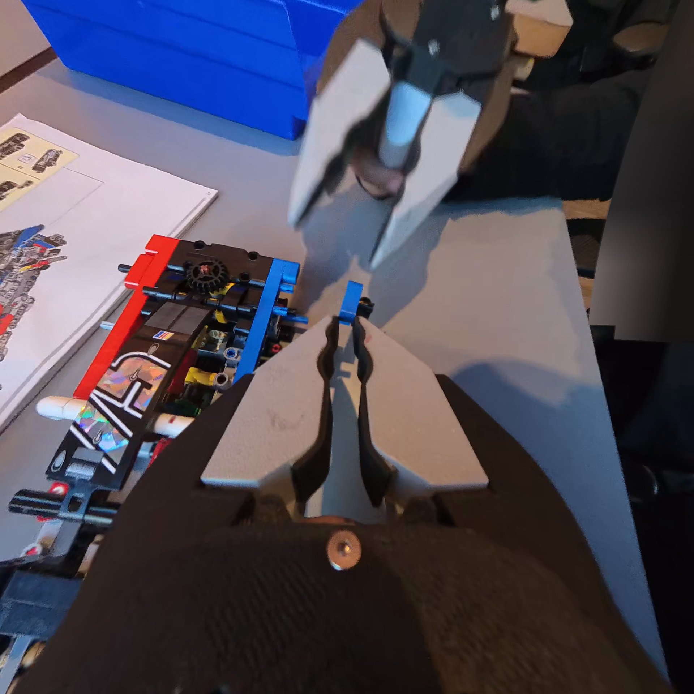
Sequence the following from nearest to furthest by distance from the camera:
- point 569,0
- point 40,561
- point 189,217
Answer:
1. point 40,561
2. point 189,217
3. point 569,0

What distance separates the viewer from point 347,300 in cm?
14.5

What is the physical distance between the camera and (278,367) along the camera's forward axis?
9.8 cm

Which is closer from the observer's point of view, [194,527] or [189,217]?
[194,527]

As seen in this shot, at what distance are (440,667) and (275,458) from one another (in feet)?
0.149

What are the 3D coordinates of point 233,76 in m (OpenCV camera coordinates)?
(-0.105, -0.249, 0.268)

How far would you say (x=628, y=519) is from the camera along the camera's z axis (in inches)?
7.04

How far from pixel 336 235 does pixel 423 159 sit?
0.119 meters

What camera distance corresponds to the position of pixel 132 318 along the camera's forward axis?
14.5cm

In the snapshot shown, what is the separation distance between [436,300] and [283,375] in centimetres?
17.7

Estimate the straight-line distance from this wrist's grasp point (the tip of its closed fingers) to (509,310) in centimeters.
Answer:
16.3

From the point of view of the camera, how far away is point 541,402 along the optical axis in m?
0.208

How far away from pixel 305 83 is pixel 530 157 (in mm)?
216

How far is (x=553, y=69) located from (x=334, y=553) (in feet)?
3.865

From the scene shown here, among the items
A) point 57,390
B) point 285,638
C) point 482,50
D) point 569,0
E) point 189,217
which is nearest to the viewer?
point 285,638

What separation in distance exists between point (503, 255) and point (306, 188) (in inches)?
8.19

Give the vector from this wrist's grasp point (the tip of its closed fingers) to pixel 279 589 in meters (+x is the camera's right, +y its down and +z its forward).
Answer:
(-0.010, 0.053, -0.107)

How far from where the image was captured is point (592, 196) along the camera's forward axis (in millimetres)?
315

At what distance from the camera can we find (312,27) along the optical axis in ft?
1.207

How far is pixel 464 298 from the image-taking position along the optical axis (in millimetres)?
242

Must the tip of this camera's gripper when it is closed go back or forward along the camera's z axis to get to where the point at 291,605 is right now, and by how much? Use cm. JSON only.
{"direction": "back", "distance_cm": 10.9}

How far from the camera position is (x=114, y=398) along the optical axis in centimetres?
10.9

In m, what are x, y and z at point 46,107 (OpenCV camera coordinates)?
(-0.292, -0.233, 0.283)

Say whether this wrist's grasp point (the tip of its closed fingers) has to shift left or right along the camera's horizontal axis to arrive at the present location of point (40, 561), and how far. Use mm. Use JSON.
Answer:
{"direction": "left", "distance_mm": 114}

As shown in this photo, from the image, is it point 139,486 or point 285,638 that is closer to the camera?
point 285,638

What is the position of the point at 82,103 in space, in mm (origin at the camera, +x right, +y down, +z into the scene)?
(-266, -245, 293)
